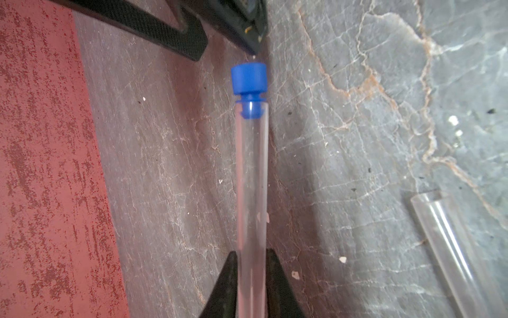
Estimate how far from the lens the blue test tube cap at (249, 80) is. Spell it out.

three inches

